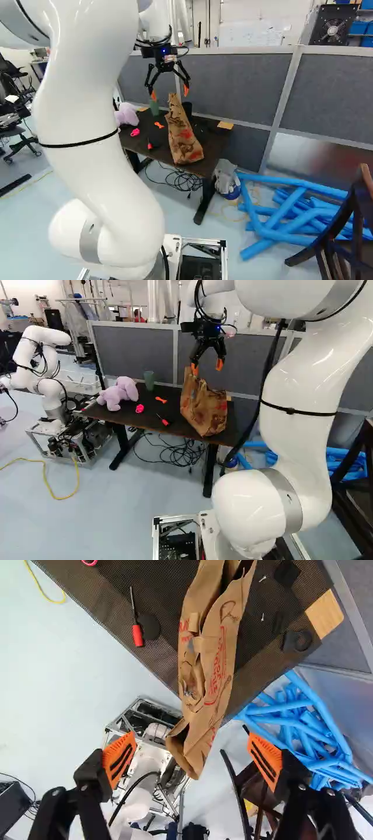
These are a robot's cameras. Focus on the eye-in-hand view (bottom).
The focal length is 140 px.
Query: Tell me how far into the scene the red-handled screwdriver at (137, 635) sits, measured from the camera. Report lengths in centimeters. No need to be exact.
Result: 44 cm
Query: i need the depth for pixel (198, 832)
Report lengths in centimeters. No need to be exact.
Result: 188 cm
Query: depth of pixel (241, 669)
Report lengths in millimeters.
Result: 509 mm
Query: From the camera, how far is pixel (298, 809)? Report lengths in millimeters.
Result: 88 mm
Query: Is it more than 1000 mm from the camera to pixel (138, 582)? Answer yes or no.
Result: No
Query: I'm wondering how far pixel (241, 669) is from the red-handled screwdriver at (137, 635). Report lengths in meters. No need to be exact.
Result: 0.37 m
